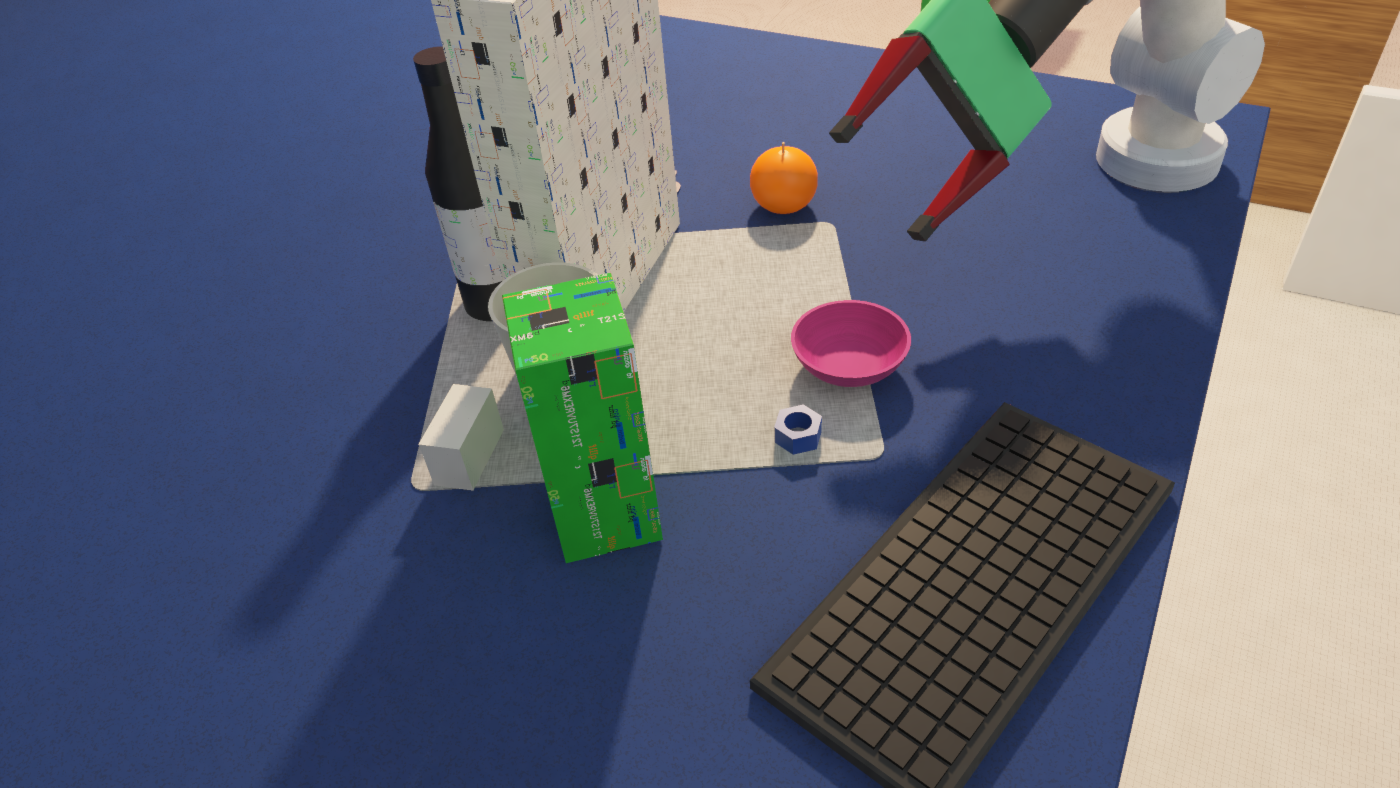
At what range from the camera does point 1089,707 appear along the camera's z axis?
593 millimetres

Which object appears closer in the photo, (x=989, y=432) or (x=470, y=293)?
(x=989, y=432)

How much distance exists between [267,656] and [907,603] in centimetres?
41.3

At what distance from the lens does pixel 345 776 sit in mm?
594

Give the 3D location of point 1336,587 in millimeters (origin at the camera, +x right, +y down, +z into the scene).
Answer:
(1022, 311, 1627)

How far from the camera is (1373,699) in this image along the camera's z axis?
58.54 inches

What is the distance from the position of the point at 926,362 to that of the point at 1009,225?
0.211 m

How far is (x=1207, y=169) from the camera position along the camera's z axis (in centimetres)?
94.8

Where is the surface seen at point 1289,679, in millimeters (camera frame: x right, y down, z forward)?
(884, 428, 1519)

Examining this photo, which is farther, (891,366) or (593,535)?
(891,366)

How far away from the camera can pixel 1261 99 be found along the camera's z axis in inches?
88.04

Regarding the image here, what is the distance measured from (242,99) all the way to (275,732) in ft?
2.930

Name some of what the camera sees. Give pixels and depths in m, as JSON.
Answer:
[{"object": "bowl", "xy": [850, 342], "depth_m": 0.831}, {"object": "nut", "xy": [798, 420], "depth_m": 0.765}]

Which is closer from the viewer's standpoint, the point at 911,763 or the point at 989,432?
the point at 911,763

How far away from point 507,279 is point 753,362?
211 mm

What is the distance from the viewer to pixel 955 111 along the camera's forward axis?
0.807 meters

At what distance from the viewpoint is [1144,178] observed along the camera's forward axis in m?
0.957

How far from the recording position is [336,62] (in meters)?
1.296
